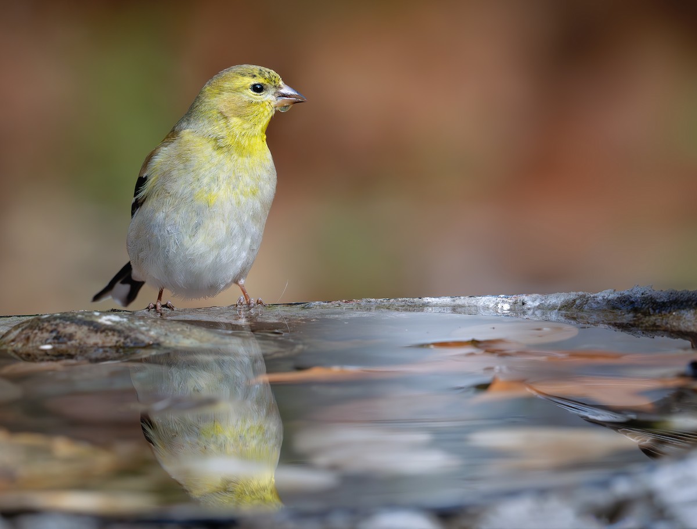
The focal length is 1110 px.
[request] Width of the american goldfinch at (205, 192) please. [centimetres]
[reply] ~5.2 cm
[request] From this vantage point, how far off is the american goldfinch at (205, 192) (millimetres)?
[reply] ~415 mm
